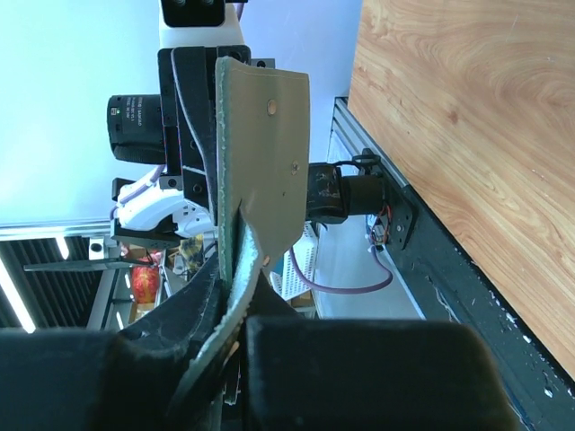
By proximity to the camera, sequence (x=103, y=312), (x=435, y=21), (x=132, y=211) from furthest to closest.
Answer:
(x=103, y=312), (x=132, y=211), (x=435, y=21)

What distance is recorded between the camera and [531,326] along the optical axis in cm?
35.0

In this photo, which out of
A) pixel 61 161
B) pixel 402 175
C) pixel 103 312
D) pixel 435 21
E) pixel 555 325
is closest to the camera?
pixel 555 325

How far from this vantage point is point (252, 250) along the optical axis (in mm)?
106

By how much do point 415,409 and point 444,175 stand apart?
47.3 centimetres

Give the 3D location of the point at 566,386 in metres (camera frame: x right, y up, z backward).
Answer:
(0.216, -0.133, -0.321)

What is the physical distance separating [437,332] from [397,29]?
60.3cm

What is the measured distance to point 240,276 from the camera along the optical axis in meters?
0.106

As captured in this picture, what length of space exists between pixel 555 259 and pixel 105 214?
0.875m

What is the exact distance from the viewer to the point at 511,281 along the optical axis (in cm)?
37.1

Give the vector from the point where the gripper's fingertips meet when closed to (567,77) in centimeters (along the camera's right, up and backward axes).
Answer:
(22.6, 11.9, -15.5)

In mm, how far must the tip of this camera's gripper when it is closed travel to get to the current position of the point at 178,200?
366

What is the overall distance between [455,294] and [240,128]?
0.411 m

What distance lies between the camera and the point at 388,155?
0.612m

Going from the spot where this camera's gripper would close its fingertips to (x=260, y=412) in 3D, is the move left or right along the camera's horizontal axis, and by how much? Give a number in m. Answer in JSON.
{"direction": "right", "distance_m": 0.018}

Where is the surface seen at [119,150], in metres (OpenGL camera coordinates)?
(-0.147, 0.057, -0.322)

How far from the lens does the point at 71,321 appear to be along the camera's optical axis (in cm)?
410.6

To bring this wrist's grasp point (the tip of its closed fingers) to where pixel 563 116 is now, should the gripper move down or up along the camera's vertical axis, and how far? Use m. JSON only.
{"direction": "up", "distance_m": 0.092}

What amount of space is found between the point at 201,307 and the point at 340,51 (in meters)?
0.775

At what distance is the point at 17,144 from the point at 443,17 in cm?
81.4

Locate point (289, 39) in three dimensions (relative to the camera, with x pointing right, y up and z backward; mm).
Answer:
(3, 339, -745)

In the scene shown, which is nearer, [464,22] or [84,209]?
[464,22]

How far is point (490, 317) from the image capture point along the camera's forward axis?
403 millimetres

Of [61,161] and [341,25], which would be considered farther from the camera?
[61,161]

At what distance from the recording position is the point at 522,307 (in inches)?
14.16

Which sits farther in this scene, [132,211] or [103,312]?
[103,312]

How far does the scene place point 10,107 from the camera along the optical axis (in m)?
0.715
